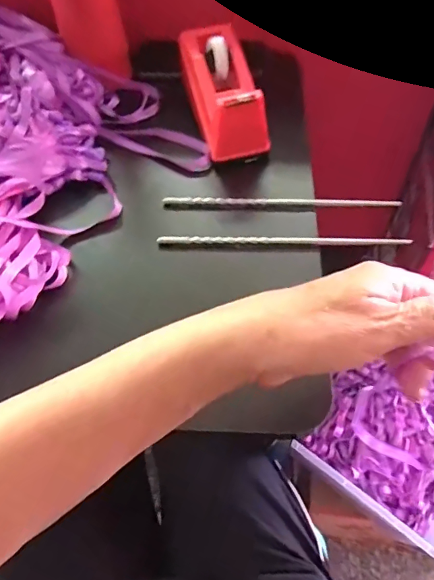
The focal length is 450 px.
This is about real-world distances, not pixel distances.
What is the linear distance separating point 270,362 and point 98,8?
0.479 meters

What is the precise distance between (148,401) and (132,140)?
373 mm

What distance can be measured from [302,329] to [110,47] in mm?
480

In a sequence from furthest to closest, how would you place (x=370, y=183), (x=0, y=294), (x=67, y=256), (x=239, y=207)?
(x=370, y=183) → (x=239, y=207) → (x=67, y=256) → (x=0, y=294)

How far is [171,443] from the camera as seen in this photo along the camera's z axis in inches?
20.68

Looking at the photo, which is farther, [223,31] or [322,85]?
[322,85]

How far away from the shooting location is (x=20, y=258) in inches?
14.78

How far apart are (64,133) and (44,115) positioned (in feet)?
0.081

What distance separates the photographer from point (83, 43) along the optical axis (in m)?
0.522

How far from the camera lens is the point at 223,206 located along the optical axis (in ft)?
1.449

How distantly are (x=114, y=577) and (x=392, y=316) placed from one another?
0.408 metres

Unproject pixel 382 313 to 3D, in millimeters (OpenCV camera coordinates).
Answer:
(79, 11, 214)

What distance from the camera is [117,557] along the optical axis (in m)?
0.459

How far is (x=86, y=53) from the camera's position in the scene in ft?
1.744

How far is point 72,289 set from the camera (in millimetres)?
409

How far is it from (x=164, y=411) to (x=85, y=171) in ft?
1.025

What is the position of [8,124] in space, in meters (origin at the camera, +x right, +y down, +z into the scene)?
(-0.207, -0.164, 0.447)

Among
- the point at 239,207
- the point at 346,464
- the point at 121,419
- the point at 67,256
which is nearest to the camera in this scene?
the point at 121,419

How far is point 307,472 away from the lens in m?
0.768

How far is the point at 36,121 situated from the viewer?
0.456m

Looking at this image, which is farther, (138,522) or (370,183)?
(370,183)

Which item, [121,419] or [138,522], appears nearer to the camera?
[121,419]

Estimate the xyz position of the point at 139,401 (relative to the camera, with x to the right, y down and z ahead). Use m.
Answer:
(-0.038, 0.054, 0.220)
